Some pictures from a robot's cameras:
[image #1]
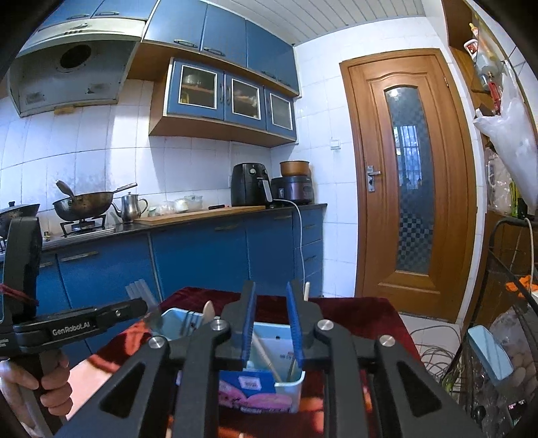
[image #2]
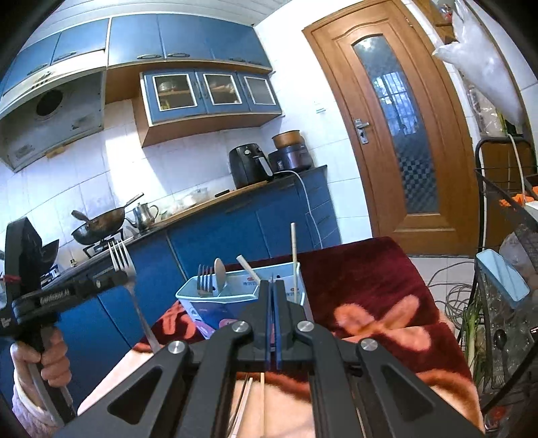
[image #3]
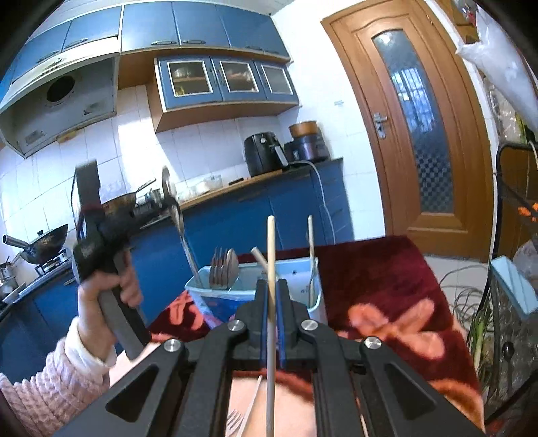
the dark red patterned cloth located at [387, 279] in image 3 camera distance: 32.2 centimeters
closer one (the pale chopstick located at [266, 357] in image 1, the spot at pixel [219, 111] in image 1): the pale chopstick located at [266, 357] in image 1
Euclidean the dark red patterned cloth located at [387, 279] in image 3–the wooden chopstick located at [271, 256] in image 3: 29.2 centimeters
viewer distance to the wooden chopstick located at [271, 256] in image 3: 13.2 centimeters
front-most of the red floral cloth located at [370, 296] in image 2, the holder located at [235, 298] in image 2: the holder
